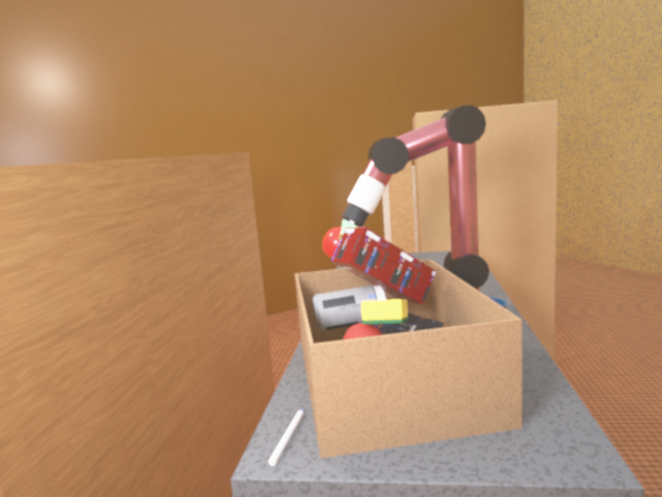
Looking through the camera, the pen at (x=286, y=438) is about 72.3 centimeters away.
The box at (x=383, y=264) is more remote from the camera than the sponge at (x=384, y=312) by 11.9 centimeters.
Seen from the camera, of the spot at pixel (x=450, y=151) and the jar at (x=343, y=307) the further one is the spot at pixel (x=450, y=151).
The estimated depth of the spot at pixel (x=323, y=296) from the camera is 91.2 centimeters.
